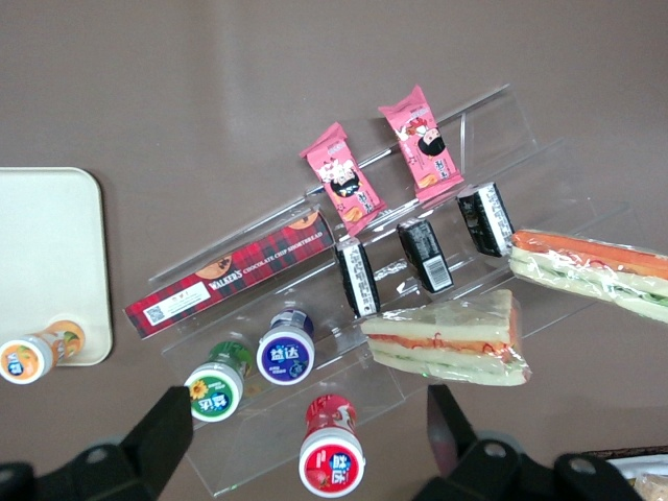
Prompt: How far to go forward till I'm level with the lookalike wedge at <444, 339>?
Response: ~177 mm.

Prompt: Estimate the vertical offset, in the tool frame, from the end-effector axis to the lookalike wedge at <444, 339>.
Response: Down by 44 mm.

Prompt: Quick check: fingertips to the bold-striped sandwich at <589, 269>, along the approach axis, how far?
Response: ~195 mm.

